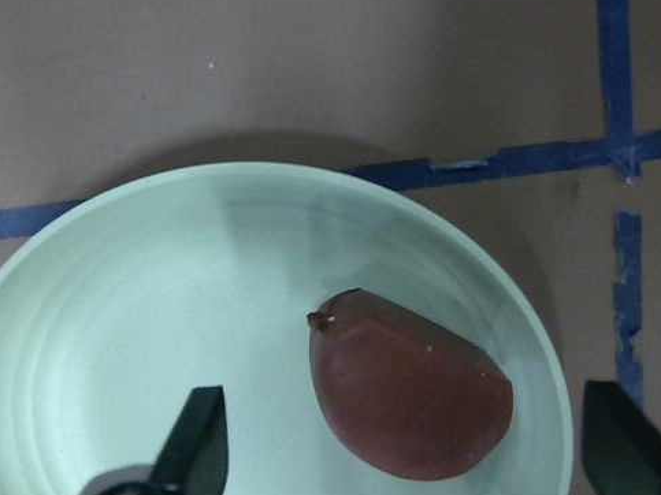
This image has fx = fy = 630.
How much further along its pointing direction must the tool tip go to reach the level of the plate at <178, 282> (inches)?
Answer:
2.0 inches in the pointing direction.
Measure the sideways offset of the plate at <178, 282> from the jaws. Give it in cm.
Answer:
Should be 6.9 centimetres to the left.
